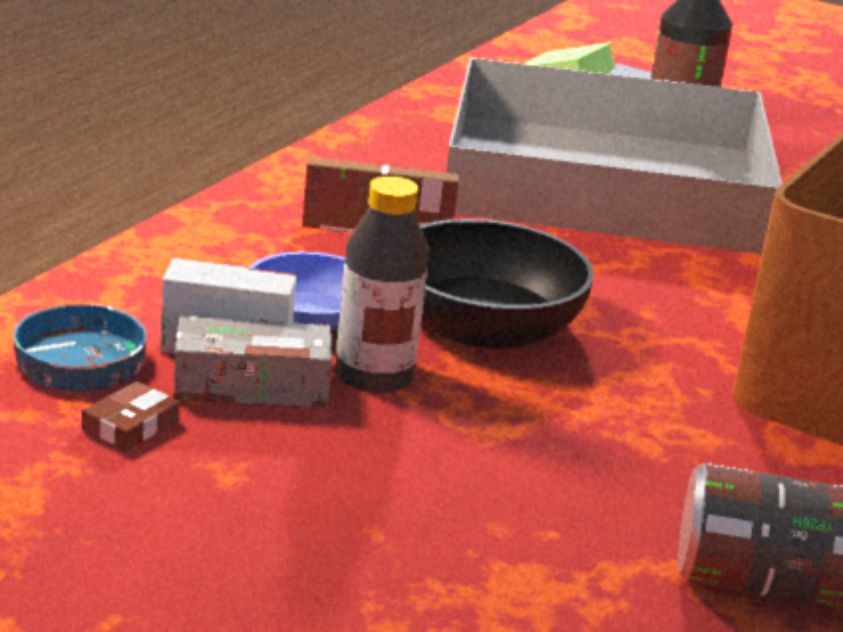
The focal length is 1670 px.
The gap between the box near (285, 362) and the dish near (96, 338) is 2cm.
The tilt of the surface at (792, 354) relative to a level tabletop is 90 degrees.
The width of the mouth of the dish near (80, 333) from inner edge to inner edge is 8cm.
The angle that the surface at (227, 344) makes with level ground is 2 degrees.
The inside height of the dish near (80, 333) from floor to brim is 2cm.
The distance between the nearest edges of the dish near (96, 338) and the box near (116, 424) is 2cm.
